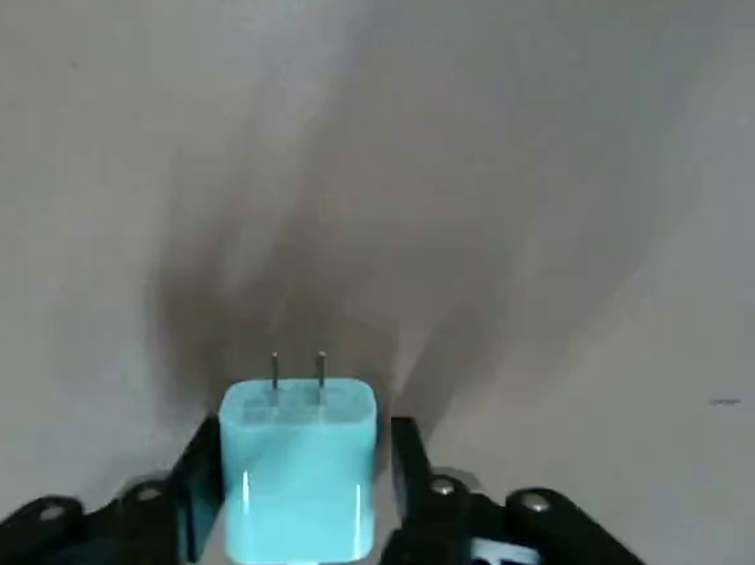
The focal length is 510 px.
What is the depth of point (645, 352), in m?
0.160
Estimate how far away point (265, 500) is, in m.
0.129
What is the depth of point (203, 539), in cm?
11.8
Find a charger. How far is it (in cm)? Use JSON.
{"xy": [296, 435], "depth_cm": 12.7}
